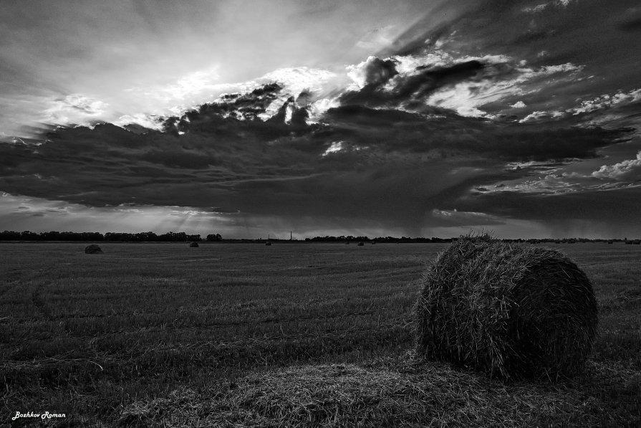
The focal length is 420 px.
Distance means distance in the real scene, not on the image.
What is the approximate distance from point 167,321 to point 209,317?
45.6 inches

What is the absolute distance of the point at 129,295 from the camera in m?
16.2

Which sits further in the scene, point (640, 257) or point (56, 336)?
point (640, 257)

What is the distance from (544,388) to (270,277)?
18765mm

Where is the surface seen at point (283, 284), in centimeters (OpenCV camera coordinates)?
(-175, 340, 2009)

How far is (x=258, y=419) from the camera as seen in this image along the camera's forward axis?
17.4 feet

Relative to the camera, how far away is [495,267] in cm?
781

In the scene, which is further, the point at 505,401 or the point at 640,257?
the point at 640,257

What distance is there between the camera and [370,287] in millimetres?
19016

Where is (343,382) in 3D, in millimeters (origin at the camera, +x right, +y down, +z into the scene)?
(339, 2491, 6207)

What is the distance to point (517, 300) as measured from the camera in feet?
24.2

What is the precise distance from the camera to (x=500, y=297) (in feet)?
24.5

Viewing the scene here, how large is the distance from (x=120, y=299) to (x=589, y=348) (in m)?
14.6

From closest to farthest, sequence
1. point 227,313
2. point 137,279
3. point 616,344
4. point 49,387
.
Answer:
point 49,387 < point 616,344 < point 227,313 < point 137,279

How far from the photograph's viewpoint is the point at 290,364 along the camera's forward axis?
8.15m

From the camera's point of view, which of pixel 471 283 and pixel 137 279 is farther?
pixel 137 279

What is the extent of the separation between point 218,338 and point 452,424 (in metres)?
5.94

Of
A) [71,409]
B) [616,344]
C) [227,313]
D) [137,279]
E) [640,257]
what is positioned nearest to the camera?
[71,409]

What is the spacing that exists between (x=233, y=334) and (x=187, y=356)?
1756 millimetres

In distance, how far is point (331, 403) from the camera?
5637mm

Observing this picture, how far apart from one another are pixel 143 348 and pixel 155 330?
162 centimetres

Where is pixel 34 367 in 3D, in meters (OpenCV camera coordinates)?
(-5.24, 2.81, 7.69)

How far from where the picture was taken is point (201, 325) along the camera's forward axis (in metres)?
11.3
